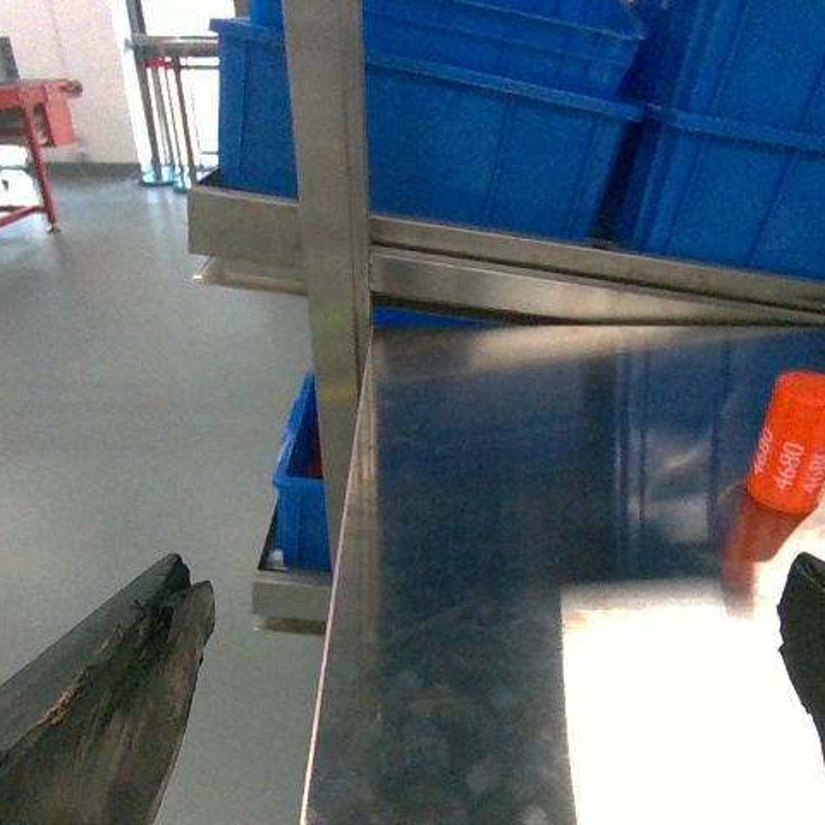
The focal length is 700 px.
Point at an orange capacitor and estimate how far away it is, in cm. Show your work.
Pixel: (812, 408)
Edge pixels: (772, 508), (823, 375)
Apparent size = sqrt((823 - 772)**2 + (508 - 375)**2) = 142 px
Physical size ~ 9.3 cm
Distance = focal length * physical size / apparent size = 700 * 9.3 / 142 = 45.8 cm
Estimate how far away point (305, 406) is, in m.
1.190
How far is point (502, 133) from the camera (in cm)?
77.2
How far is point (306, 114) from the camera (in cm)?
62.1
